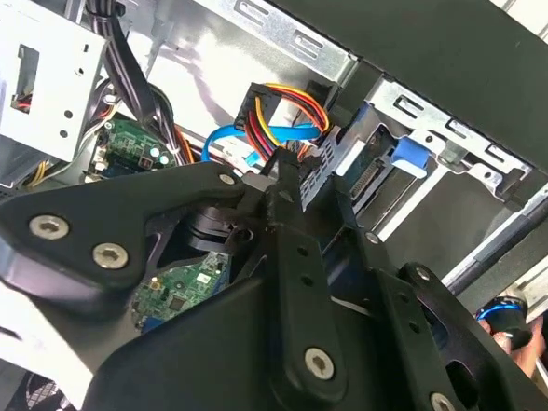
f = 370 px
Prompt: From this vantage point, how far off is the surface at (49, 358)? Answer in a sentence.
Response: I'd say 6.5 centimeters.

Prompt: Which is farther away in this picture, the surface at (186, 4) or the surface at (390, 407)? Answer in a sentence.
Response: The farther one is the surface at (186, 4).

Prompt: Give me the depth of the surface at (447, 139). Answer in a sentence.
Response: The surface at (447, 139) sits about 16.2 centimeters away.

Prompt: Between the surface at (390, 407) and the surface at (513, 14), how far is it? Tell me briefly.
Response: Around 32.3 centimeters.

